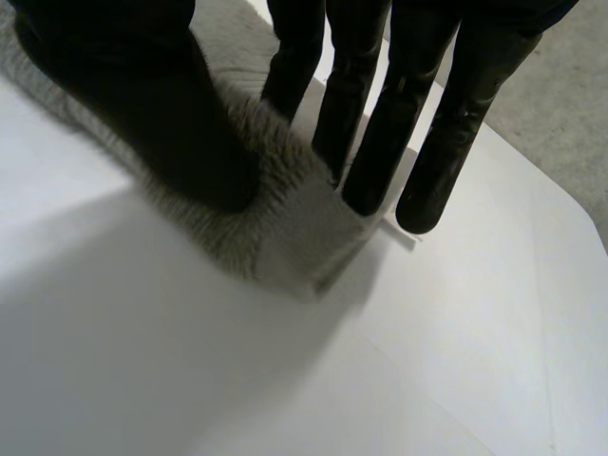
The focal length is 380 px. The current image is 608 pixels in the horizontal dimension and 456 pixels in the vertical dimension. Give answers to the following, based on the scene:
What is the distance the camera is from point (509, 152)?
20.92 inches

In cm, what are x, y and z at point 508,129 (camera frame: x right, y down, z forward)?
(31.8, -14.6, 56.8)

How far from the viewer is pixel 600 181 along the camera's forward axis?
0.543 metres

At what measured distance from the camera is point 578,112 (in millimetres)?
521

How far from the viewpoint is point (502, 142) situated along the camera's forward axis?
547 millimetres

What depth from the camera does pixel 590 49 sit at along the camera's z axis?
488mm

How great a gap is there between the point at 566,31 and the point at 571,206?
23.2 centimetres

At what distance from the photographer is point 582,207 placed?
56.6cm

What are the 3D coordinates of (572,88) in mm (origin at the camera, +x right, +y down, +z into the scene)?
(376, -189, 513)

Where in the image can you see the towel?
(295, 237)

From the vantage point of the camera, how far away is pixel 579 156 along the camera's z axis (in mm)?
542

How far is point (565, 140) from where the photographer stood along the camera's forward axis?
54.1 cm
